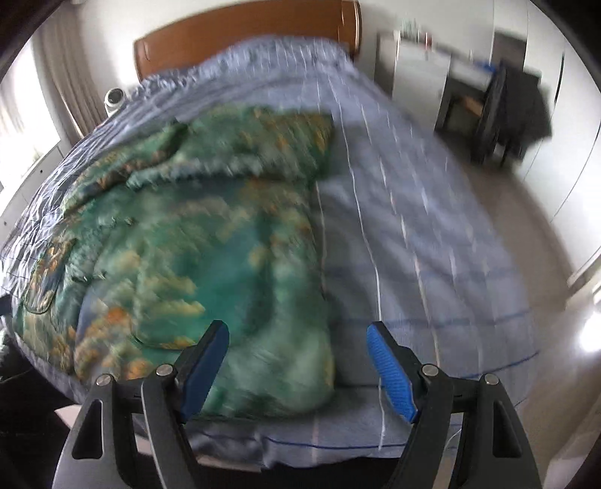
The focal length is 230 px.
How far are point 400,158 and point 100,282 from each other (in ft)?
1.48

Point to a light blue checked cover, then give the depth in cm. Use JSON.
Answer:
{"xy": [431, 245], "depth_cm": 22.1}

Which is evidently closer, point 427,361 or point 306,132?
point 427,361

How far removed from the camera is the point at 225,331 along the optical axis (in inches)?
4.22

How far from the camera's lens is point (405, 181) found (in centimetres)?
28.3

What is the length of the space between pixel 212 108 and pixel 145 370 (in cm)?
68.2

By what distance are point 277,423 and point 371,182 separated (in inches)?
11.40

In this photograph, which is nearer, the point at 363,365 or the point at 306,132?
the point at 363,365

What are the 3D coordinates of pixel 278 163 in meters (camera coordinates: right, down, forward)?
(-0.022, -0.123, 0.274)

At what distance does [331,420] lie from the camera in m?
0.13

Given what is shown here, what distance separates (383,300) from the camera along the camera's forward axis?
0.611 ft

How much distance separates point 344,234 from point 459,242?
0.456 ft

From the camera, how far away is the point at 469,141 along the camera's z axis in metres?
1.44

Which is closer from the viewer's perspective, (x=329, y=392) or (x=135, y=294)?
(x=329, y=392)

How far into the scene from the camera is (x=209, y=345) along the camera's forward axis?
0.09 m

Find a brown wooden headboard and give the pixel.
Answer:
(233, 34)

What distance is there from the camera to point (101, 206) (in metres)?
0.29

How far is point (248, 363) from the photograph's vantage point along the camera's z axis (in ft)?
0.46

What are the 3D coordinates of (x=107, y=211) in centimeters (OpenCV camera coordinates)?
(-30.6, -8.1, 27.6)
